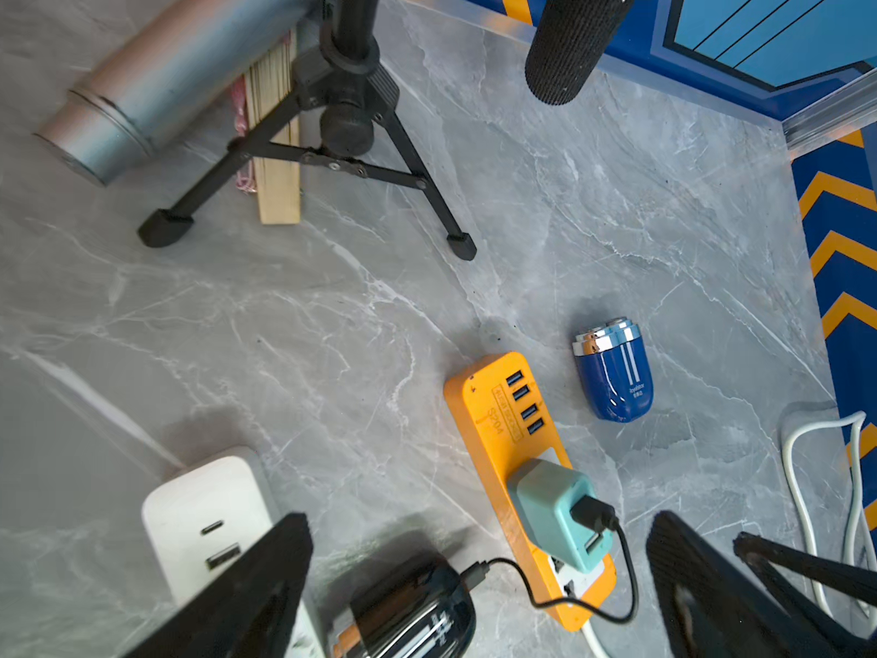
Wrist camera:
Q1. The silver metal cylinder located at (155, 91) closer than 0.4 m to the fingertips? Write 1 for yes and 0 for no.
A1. 1

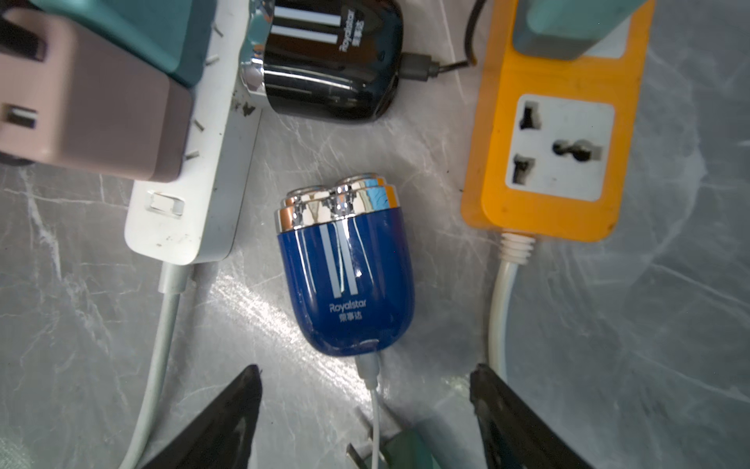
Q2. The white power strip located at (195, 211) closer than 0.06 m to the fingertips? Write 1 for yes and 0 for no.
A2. 0

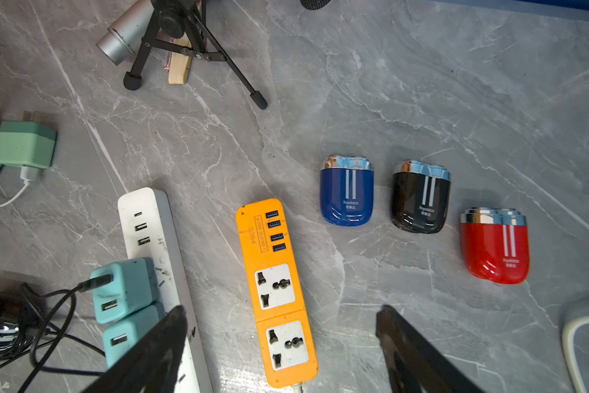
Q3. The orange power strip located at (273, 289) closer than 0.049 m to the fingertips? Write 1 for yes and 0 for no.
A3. 0

